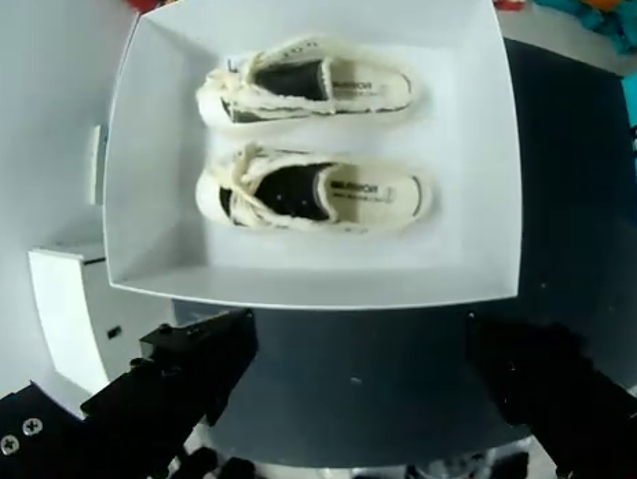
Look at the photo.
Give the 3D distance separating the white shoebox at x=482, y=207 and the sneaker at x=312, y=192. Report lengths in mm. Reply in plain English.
Straight line: 172 mm.
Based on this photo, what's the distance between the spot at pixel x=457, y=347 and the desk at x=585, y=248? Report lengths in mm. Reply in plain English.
My estimate is 252 mm.
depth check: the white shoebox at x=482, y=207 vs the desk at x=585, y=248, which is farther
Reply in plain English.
Farther: the desk
